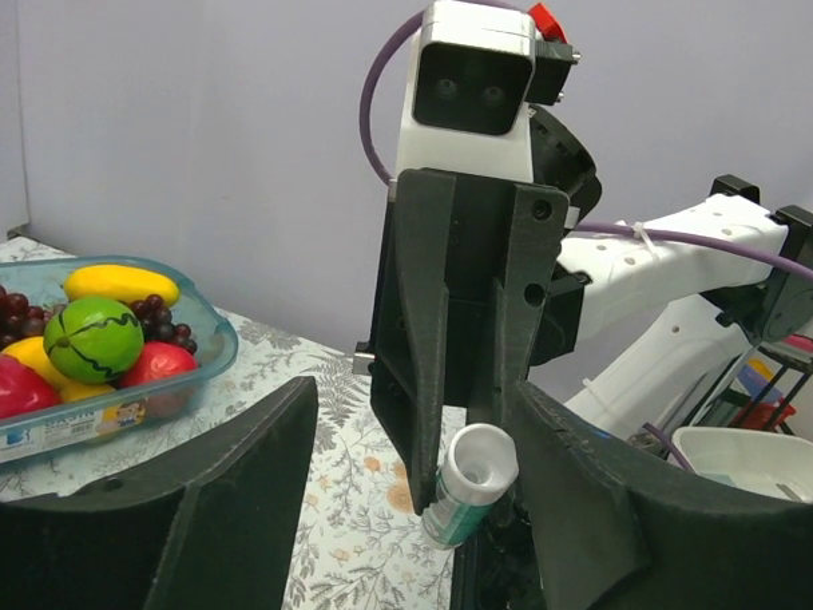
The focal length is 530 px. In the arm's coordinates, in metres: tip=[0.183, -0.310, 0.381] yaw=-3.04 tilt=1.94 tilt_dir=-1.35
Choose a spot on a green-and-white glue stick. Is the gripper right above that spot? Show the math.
Green-and-white glue stick: at (475, 484)
Going straight down, the gripper lands: below the image
Error right in the image ≈ 0.024 m
Error up in the image ≈ -0.014 m (measured in the arm's xy plane; from this camera angle, the point appears above the landing spot)
Image right, in the arm's axes = (cos(yaw), sin(yaw)) = (cos(-3.04), sin(-3.04)) = (-0.995, -0.101)
Image up, in the arm's axes = (-sin(yaw), cos(yaw)) = (0.101, -0.995)
Move = error right × image right + error up × image up = 0.024 × (-0.995, -0.101) + (-0.014) × (0.101, -0.995) = (-0.025, 0.012) m
Target = tip + move = (0.183, -0.310) + (-0.025, 0.012) = (0.158, -0.298) m
Distance to move = √((-0.025)² + 0.012²) = 0.028 m
Lined up (within 0.02 m)? 0.028 ≥ 0.02, so no
